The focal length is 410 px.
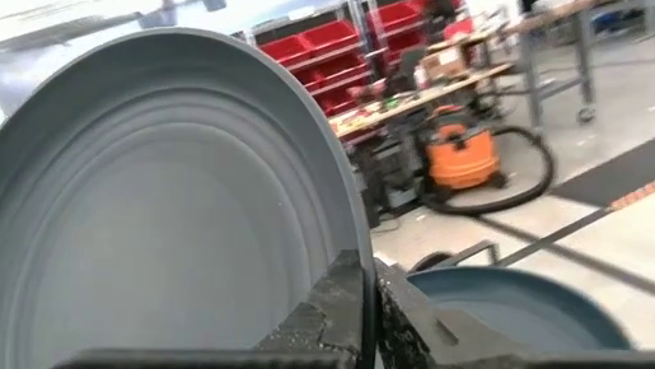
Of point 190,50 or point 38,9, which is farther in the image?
point 38,9

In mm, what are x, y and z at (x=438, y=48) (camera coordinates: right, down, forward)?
(908, -1114, 3424)

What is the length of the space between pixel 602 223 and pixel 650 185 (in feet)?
1.457

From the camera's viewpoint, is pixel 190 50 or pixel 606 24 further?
pixel 606 24

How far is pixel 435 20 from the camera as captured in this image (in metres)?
4.034

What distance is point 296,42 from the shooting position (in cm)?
421.7

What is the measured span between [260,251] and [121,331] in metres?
0.058

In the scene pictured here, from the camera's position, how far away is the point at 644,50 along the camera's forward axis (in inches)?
177.02

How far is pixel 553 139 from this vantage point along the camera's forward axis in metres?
3.094

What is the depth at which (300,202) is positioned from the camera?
0.129m

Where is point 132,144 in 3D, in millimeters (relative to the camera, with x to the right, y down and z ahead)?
(-75, -15, 157)

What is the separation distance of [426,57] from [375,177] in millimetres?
1205

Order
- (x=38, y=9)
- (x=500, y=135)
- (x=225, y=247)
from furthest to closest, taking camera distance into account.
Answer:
1. (x=38, y=9)
2. (x=500, y=135)
3. (x=225, y=247)

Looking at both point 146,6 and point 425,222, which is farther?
point 146,6

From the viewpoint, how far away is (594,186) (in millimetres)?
2344

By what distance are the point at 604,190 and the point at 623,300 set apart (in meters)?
0.928

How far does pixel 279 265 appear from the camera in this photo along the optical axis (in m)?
0.129

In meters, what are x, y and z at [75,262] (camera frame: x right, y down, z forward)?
(-0.096, 0.030, 0.152)

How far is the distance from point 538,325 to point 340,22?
173.86 inches

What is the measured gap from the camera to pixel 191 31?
142 millimetres

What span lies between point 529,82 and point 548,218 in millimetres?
1377

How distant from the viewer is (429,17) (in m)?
4.056

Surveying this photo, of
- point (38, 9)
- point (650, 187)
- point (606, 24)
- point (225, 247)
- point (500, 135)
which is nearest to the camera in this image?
point (225, 247)
